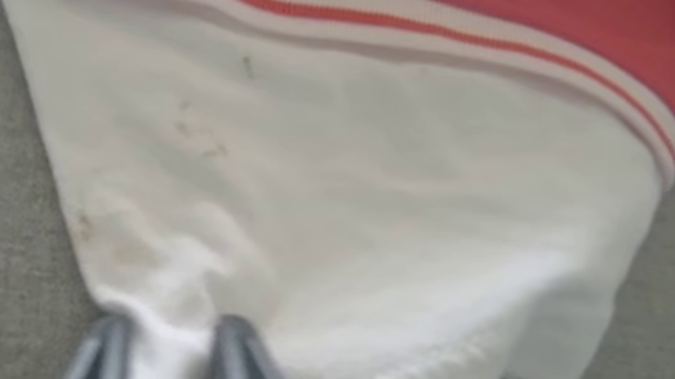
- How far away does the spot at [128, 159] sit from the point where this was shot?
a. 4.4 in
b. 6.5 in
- a
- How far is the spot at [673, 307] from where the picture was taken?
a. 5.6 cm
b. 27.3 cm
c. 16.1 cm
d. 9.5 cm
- c
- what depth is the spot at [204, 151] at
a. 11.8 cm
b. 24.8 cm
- a
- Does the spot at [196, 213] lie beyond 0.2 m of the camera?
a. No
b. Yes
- a
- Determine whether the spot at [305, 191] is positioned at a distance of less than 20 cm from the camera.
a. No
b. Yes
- b
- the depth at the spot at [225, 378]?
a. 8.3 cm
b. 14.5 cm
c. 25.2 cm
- a
